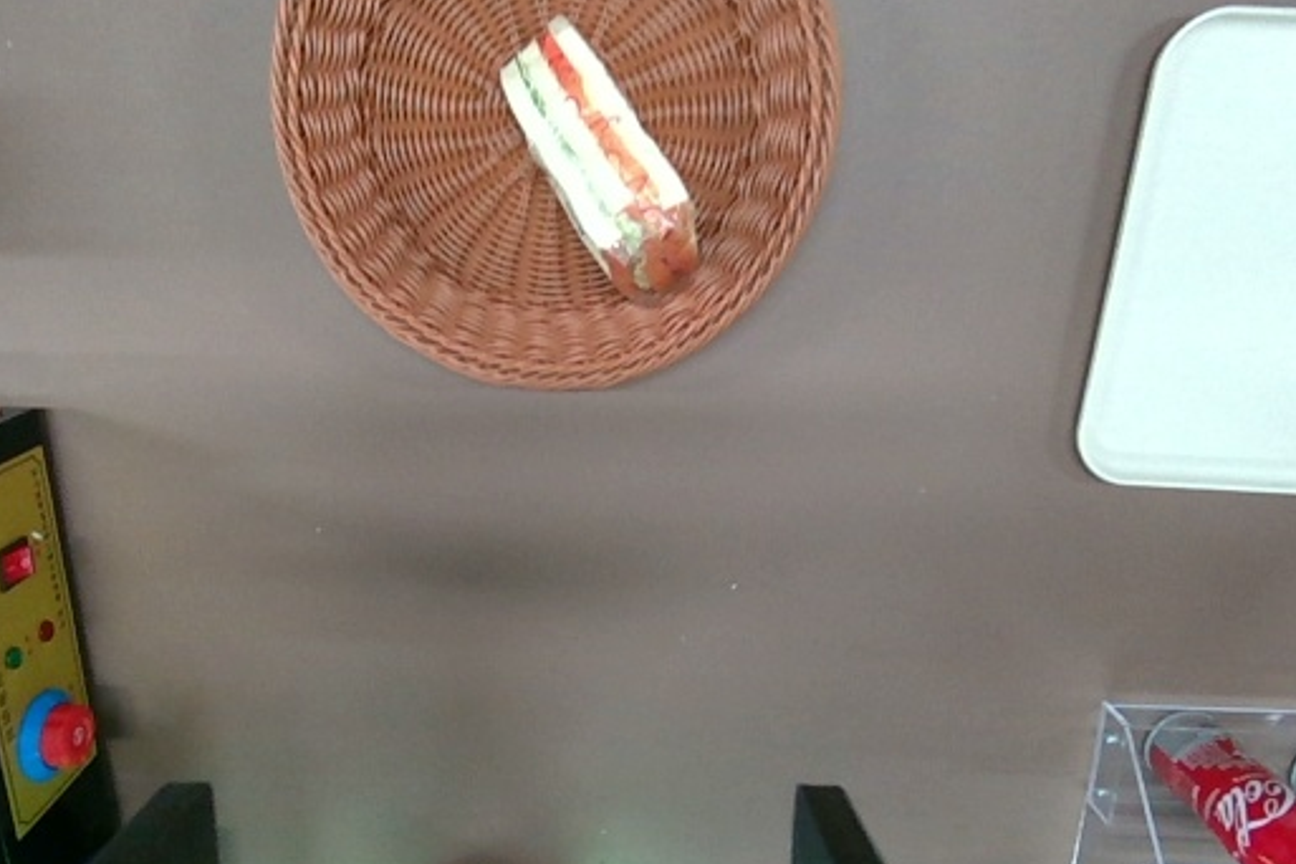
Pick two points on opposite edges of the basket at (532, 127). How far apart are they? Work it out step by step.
Physical size ≈ 29.4 cm
Endpoints: (276, 127), (834, 127)
Apparent size = 834 - 276 = 558 px
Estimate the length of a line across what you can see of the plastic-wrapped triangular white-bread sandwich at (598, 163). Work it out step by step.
Physical size ≈ 5.1 cm
Endpoints: (557, 191), (645, 133)
Apparent size = sqrt((645 - 557)^2 + (191 - 133)^2) = 105 px
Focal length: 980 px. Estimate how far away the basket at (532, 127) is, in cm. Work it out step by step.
Distance = focal length * physical size / apparent size = 980 * 29.4 / 558 = 51.6 cm
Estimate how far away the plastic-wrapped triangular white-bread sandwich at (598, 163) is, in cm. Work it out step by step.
Distance = focal length * physical size / apparent size = 980 * 5.1 / 105 = 47.6 cm
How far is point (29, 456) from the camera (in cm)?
60.6
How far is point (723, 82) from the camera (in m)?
0.54
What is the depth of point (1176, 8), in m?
0.52
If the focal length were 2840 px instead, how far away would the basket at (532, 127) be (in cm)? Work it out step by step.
Distance = focal length * physical size / apparent size = 2840 * 29.4 / 558 = 149.6 cm
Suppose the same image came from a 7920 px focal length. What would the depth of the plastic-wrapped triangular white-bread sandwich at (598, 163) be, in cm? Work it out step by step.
Distance = focal length * physical size / apparent size = 7920 * 5.1 / 105 = 384.7 cm
